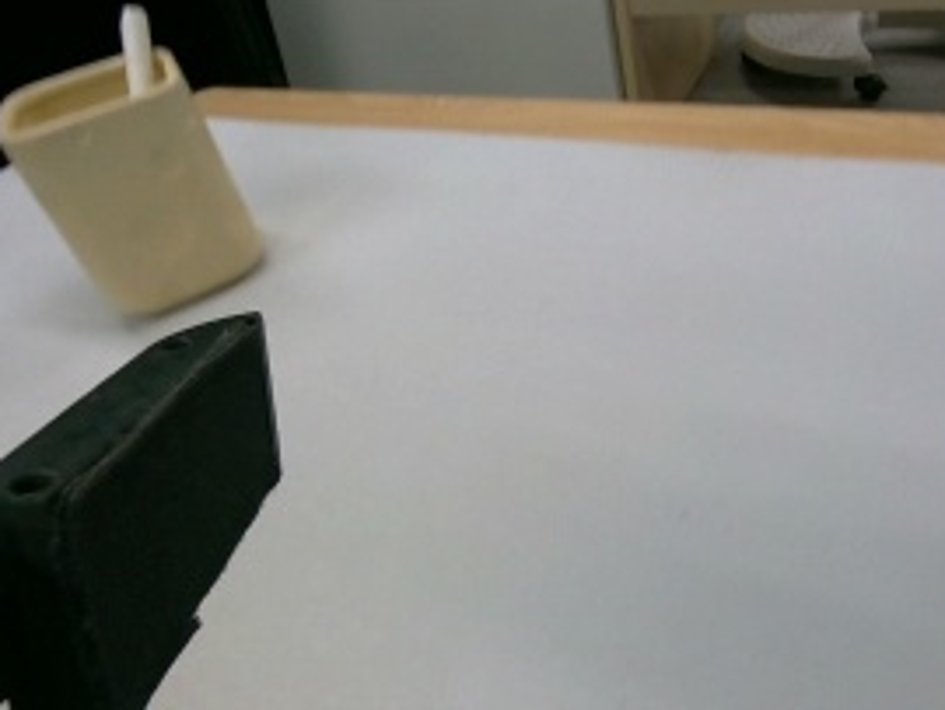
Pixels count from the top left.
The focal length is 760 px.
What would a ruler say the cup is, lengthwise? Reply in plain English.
The real-world length of the cup comes to approximately 132 mm.
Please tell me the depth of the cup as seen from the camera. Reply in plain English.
The distance between the lens and the cup is 343 mm.
